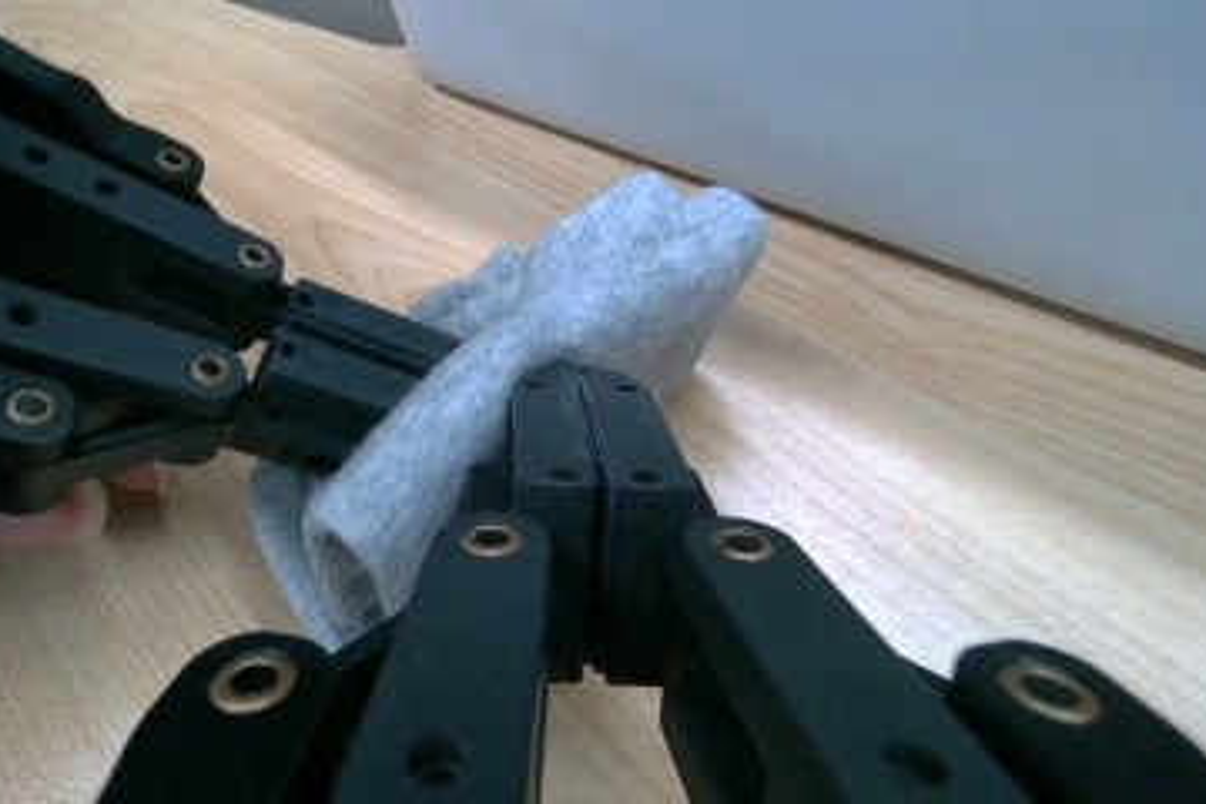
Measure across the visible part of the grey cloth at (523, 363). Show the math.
Real span ≈ 9.1 cm
Edges: (271, 567), (733, 195)
Apparent span = sqrt((733 - 271)^2 + (567 - 195)^2) = 593 px
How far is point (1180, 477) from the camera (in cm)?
12.3
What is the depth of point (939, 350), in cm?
14.7
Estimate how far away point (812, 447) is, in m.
0.138
